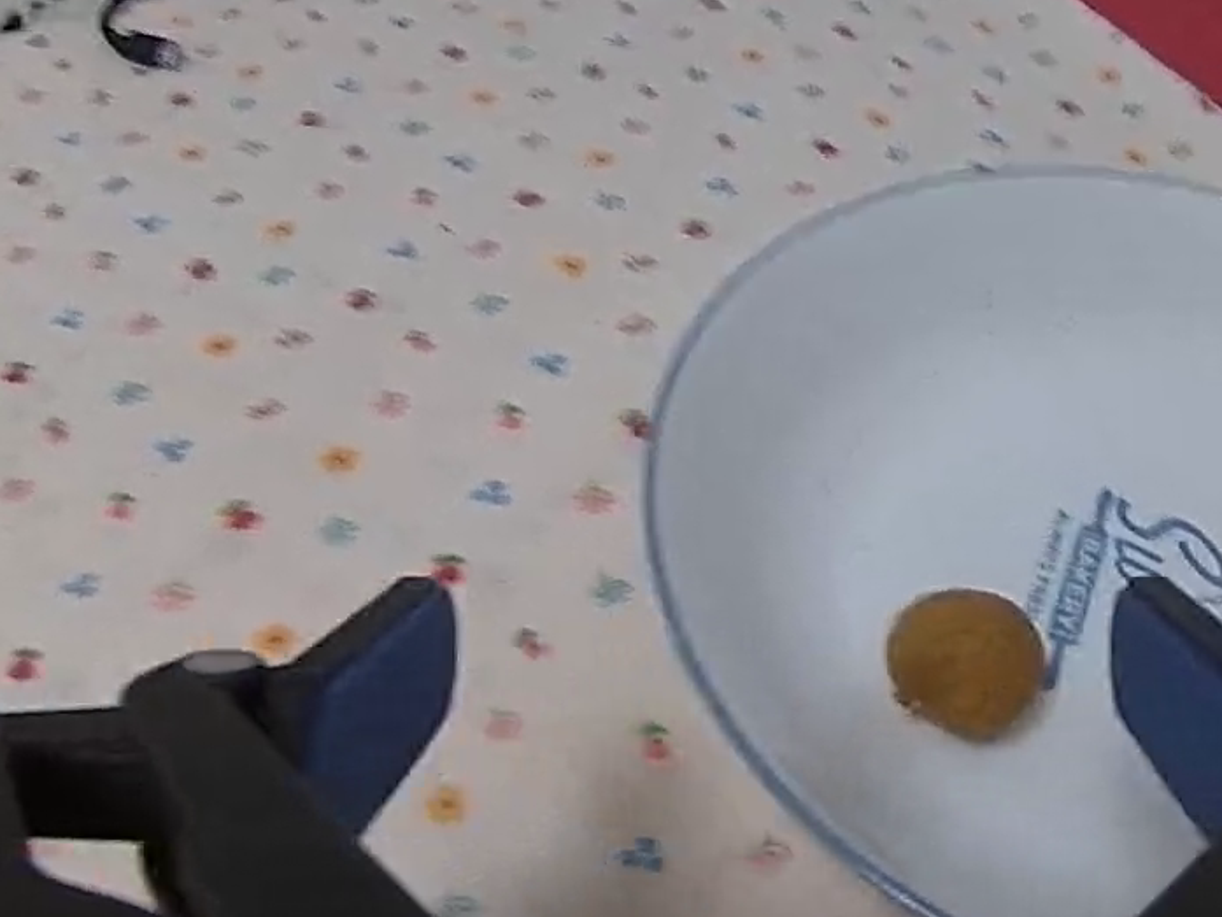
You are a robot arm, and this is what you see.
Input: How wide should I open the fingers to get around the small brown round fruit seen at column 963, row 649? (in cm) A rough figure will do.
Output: Around 3cm.
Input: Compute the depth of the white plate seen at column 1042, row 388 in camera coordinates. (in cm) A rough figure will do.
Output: Around 29cm.
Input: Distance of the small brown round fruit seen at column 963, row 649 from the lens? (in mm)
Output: Around 217mm.
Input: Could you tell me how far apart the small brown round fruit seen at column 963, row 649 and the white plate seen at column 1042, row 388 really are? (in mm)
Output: Around 89mm.
